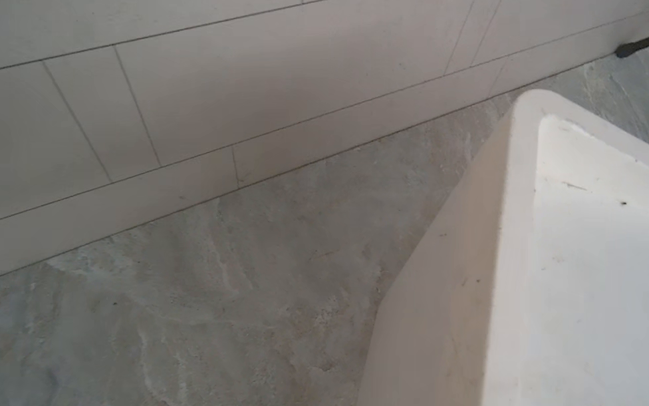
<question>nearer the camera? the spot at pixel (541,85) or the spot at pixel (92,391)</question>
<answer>The spot at pixel (92,391)</answer>
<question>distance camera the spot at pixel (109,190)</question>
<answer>389mm</answer>
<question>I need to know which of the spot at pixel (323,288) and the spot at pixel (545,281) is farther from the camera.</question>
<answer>The spot at pixel (323,288)</answer>
